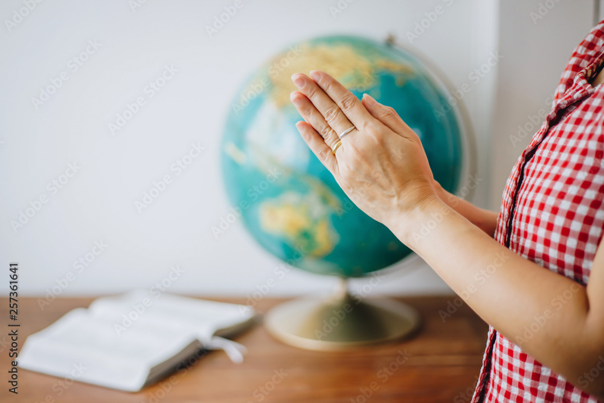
I need the width of the world globe near (315, 195). 26.6 cm
If you measured the globe stand with a tape, what would you get along its longest side? 19.6 cm
Report the longest visible dimension of the open book. 28.6 cm
The globe stand near (340, 321) from the world globe near (315, 195), distance? 18.4 cm
